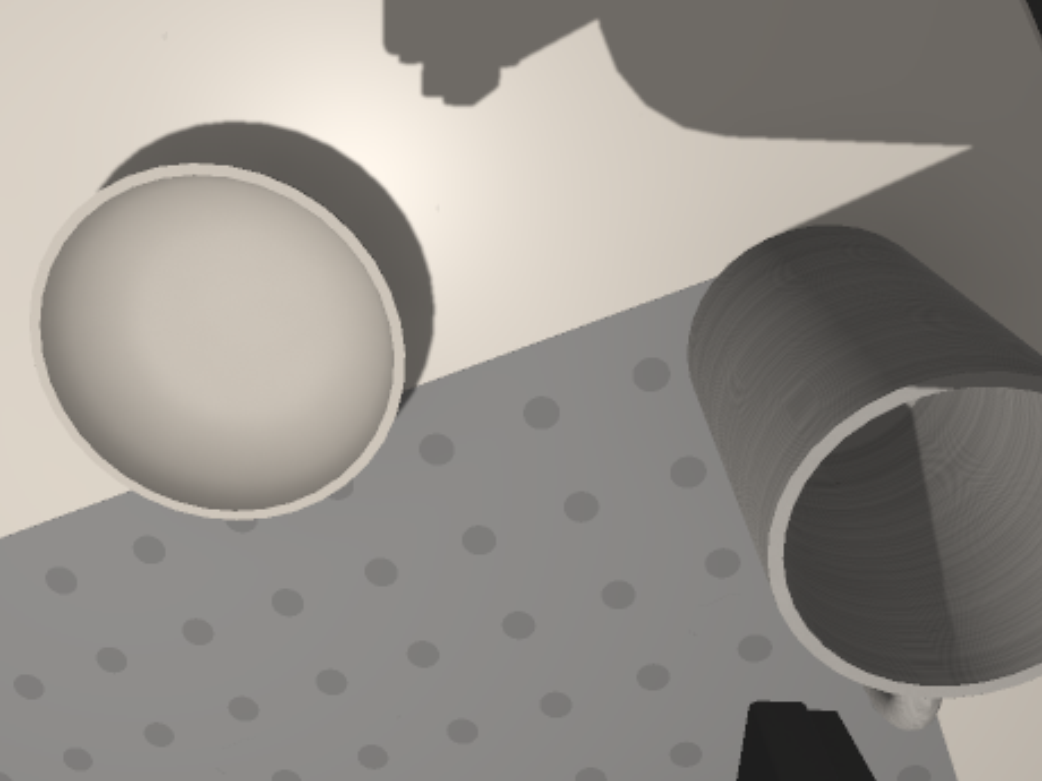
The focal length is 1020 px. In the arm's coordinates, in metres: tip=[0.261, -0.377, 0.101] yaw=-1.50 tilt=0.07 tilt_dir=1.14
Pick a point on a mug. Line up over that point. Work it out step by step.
Mug: pixel (929, 490)
Where the gripper would land: (462, 258)
Gap right in the image ≈ 0.127 m
Gap up in the image ≈ -0.047 m
Image right, in the arm's axes = (cos(yaw), sin(yaw)) = (cos(-1.50), sin(-1.50)) = (0.071, -0.997)
Image up, in the arm's axes = (-sin(yaw), cos(yaw)) = (0.997, 0.071)
Move = gap right × image right + gap up × image up = 0.127 × (0.071, -0.997) + (-0.047) × (0.997, 0.071) = (-0.038, -0.130) m
New position = tip + move = (0.261, -0.377) + (-0.038, -0.130) = (0.223, -0.507) m
Length of the move = √((-0.038)² + (-0.130)²) = 0.135 m
Lined up to begin with (within 0.02 m)? 0.135 ≥ 0.02, so no
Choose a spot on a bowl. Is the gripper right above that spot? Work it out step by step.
Bowl: pixel (218, 340)
Where the gripper would land: (462, 258)
Gap right in the image ≈ -0.072 m
Gap up in the image ≈ -0.027 m
Image right, in the arm's axes = (cos(yaw), sin(yaw)) = (cos(-1.50), sin(-1.50)) = (0.071, -0.997)
Image up, in the arm's axes = (-sin(yaw), cos(yaw)) = (0.997, 0.071)
Move = gap right × image right + gap up × image up = -0.072 × (0.071, -0.997) + (-0.027) × (0.997, 0.071) = (-0.032, 0.070) m
New position = tip + move = (0.261, -0.377) + (-0.032, 0.070) = (0.229, -0.307) m
Length of the move = √((-0.032)² + 0.070²) = 0.077 m
Lined up (within 0.02 m)? 0.077 ≥ 0.02, so no
